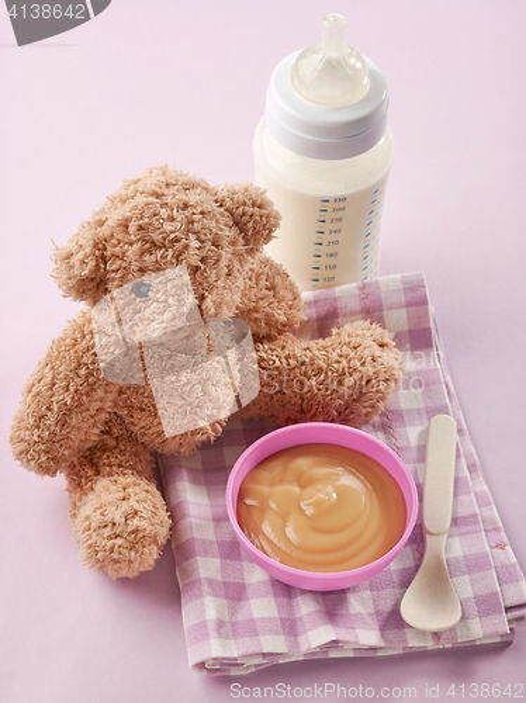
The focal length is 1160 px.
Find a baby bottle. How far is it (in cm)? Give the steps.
Location: (325, 159)
Edge pixels: (325, 286), (328, 16)
Apparent size = √((328 − 325)² + (286 − 16)²) = 270 px
Actual size ≈ 16.3 cm
Depth = focal length × actual size / apparent size = 1160 × 16.3 / 270 = 70.0 cm
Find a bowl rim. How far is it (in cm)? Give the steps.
Location: (322, 574)
Edge pixels: (227, 484), (415, 520)
Apparent size = √((415 − 227)² + (520 − 484)²) = 191 px
Actual size ≈ 10.1 cm
Depth = focal length × actual size / apparent size = 1160 × 10.1 / 191 = 61.3 cm
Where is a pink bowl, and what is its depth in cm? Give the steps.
Location: (329, 439)
Edge pixels: (276, 430), (373, 575)
Apparent size = √((373 − 276)² + (575 − 430)²) = 174 px
Actual size ≈ 9.9 cm
Depth = focal length × actual size / apparent size = 1160 × 9.9 / 174 = 66.0 cm
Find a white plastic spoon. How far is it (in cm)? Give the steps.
Location: (436, 525)
Edge pixels: (428, 629), (442, 415)
Apparent size = √((442 − 428)² + (629 − 415)²) = 214 px
Actual size ≈ 11.9 cm
Depth = focal length × actual size / apparent size = 1160 × 11.9 / 214 = 64.5 cm
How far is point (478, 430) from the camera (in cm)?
74.0
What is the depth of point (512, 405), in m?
0.76
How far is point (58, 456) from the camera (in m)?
0.64
